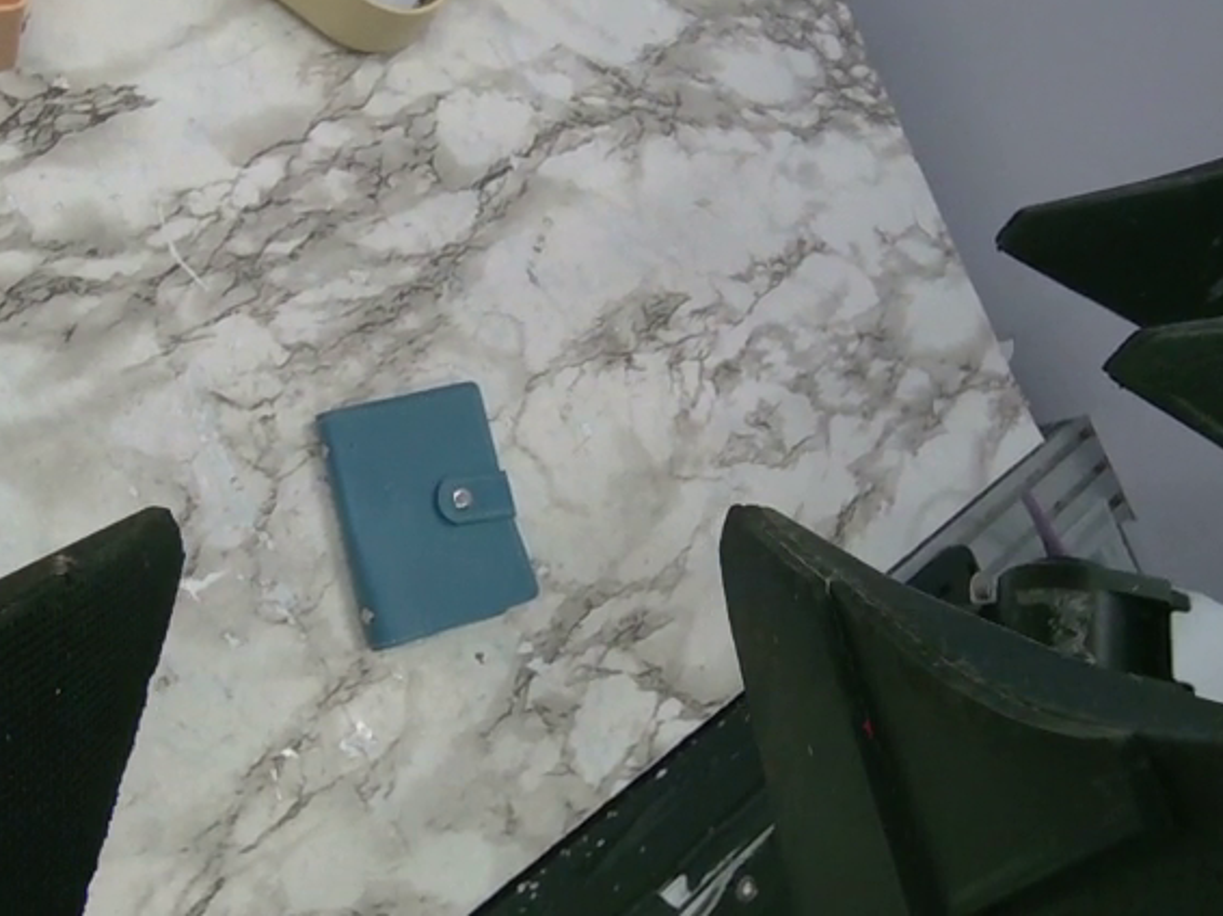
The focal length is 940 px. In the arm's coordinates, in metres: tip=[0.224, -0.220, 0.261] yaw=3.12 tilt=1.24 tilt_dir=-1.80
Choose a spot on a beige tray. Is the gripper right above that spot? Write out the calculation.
Beige tray: at (374, 29)
Where the gripper would land: (137, 630)
Error right in the picture: about 0.073 m
Error up in the picture: about 0.280 m
Picture right, in the arm's axes = (cos(yaw), sin(yaw)) = (cos(3.12), sin(3.12)) = (-1.000, 0.022)
Picture up, in the arm's axes = (-sin(yaw), cos(yaw)) = (-0.022, -1.000)
Move = error right * picture right + error up * picture up = 0.073 * (-1.000, 0.022) + 0.280 * (-0.022, -1.000) = (-0.079, -0.278) m
Goal = tip + move = (0.224, -0.220) + (-0.079, -0.278) = (0.145, -0.498) m
Length of the move = sqrt((-0.079)^2 + (-0.278)^2) = 0.289 m
Lined up (within 0.02 m)? 0.289 >= 0.02, so no
